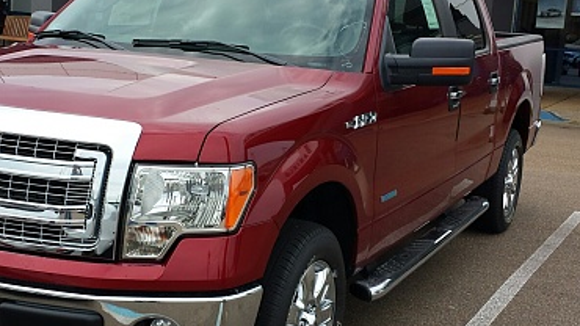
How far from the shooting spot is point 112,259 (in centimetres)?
299

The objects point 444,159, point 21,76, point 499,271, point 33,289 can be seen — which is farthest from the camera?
point 499,271

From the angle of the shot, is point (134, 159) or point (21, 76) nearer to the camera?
point (134, 159)

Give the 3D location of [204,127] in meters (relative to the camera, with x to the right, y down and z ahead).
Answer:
(-0.29, -0.12, 3.09)

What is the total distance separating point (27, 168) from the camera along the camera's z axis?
3.00 meters

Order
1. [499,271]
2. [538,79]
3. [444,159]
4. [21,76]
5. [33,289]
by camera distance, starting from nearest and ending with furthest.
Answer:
[33,289]
[21,76]
[444,159]
[499,271]
[538,79]

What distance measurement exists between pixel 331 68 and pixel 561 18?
17.4 metres

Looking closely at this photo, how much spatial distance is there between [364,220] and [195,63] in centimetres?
100

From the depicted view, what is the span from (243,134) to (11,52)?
5.43 ft

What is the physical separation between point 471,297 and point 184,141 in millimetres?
3002

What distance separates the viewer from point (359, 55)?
4.20 m

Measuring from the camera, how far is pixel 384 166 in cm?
424

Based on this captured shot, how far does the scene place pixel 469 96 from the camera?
5.41 meters

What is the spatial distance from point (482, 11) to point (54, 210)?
3997 millimetres

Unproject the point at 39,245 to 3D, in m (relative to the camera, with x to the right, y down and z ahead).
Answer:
(-0.83, 0.27, 3.02)

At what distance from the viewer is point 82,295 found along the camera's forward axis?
293 cm

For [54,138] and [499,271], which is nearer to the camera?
[54,138]

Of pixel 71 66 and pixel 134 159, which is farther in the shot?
pixel 71 66

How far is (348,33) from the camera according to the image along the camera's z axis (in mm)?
4306

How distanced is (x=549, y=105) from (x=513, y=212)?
10034 millimetres

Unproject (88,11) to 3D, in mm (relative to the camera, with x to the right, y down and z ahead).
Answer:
(-1045, -786, 4759)

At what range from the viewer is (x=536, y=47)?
7.37m

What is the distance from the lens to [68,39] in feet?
14.9
